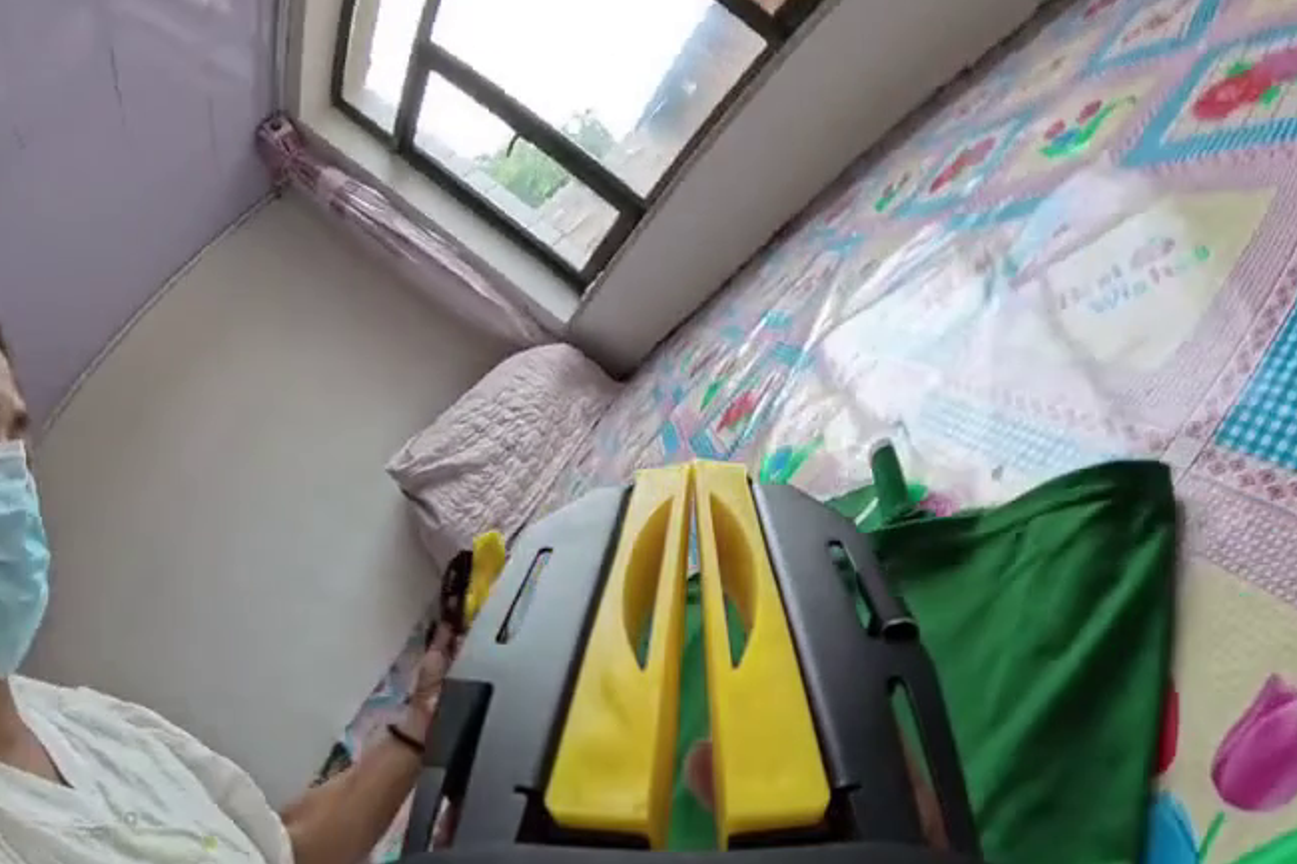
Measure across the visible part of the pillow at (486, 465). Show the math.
Actual span: about 117.2 cm
Edges: (417, 525), (599, 369)
Span in pixels = sqrt((599 - 417)^2 + (525 - 369)^2) = 240 px
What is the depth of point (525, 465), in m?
2.513
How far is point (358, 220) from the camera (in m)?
2.466
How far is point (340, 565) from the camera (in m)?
2.503
